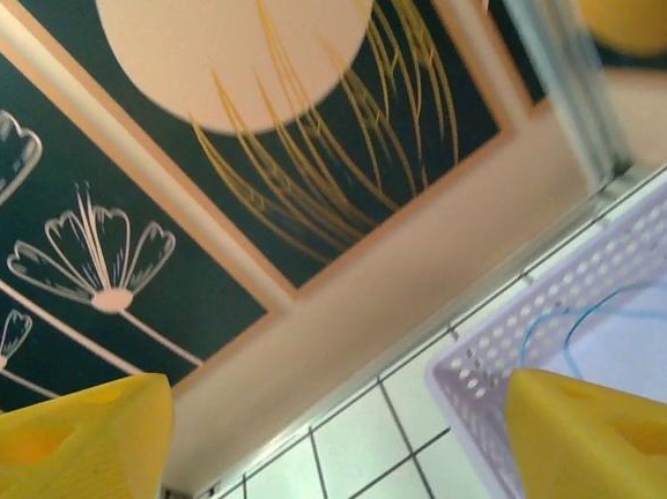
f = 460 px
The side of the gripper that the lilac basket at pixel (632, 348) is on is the right.
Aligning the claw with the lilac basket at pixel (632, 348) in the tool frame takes 24.9 cm to the right and 18.4 cm down.
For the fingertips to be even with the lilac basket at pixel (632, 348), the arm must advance 22.2 cm.
